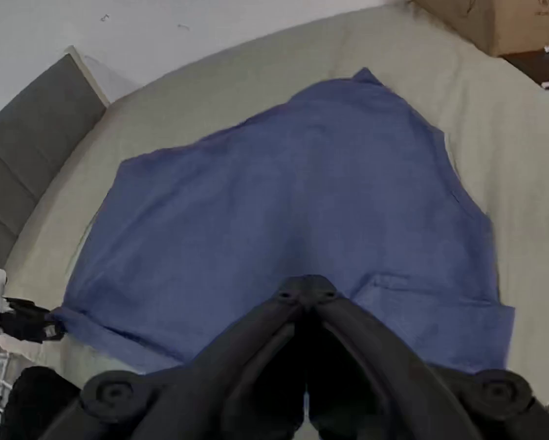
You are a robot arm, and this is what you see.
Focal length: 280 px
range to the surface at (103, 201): 59 cm.
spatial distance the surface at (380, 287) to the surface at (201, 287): 22 cm.
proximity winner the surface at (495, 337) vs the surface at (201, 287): The surface at (495, 337).
